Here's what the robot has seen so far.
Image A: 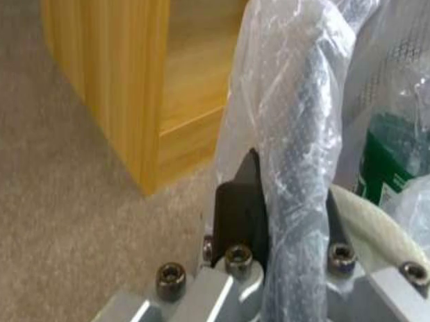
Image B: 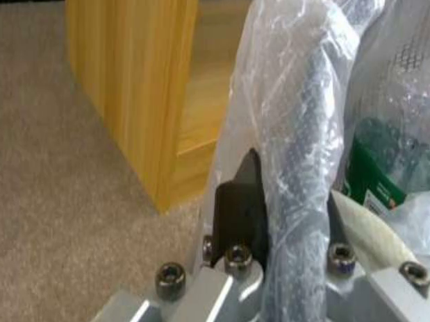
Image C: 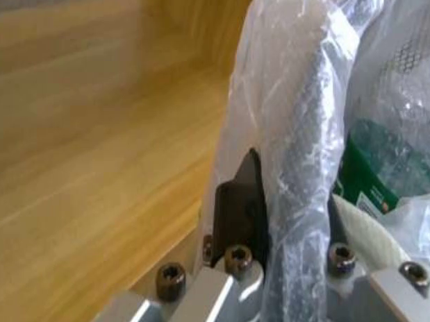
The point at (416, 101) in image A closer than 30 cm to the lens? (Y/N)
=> Y
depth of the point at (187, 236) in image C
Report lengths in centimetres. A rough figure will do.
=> ~41 cm
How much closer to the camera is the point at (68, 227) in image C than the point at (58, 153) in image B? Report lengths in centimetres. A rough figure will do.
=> 22 cm
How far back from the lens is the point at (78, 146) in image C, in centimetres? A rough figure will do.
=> ~45 cm
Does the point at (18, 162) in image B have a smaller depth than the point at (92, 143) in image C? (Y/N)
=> N
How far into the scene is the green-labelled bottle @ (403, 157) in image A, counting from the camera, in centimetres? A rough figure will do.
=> ~18 cm
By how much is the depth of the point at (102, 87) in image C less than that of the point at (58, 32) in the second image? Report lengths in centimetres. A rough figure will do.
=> 32 cm
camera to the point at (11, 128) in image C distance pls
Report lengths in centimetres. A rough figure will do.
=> ~44 cm
